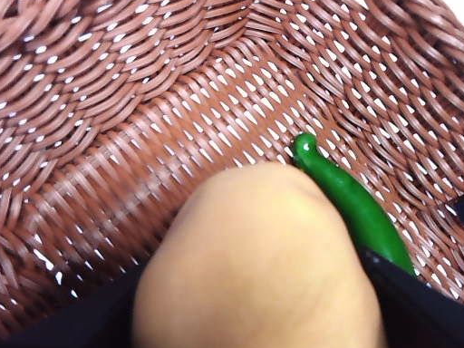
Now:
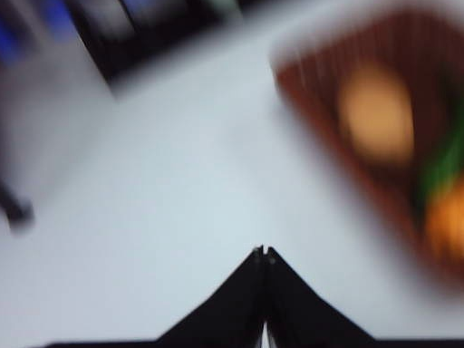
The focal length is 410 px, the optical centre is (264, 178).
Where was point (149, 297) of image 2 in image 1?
out of view
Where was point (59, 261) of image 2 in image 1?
out of view
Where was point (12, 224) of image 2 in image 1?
out of view
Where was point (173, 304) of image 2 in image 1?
out of view
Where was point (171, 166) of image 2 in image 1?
out of view
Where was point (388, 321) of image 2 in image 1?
out of view
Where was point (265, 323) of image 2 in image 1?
on the gripper
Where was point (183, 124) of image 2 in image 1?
out of view
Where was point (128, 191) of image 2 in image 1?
out of view
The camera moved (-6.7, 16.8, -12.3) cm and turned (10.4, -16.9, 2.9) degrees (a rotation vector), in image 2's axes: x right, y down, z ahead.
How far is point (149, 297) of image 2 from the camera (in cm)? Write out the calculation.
Match in image 1: out of view, so can't triangulate
Estimated depth ≈ 36.8 cm
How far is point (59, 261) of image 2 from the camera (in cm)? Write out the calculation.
Match in image 1: out of view, so can't triangulate
Estimated depth ≈ 41.1 cm
